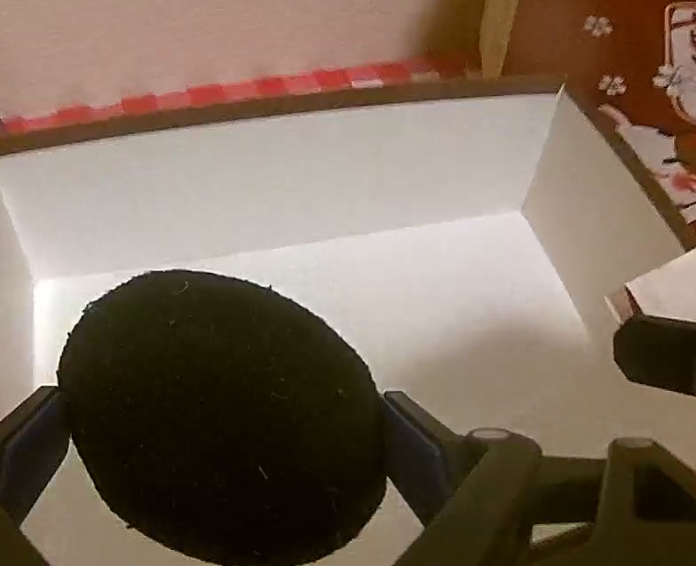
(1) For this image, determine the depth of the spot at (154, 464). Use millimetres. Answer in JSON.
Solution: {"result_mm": 132}
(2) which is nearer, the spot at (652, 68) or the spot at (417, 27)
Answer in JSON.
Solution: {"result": "spot at (652, 68)"}
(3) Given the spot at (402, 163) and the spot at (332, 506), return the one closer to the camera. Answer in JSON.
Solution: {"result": "spot at (332, 506)"}
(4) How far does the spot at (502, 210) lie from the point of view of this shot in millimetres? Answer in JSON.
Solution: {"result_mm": 458}
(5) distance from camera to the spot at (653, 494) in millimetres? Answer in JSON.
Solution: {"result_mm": 88}
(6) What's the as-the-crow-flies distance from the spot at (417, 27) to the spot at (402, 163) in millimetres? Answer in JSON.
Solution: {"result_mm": 234}
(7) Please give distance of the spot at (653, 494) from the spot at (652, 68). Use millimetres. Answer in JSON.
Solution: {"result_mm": 348}
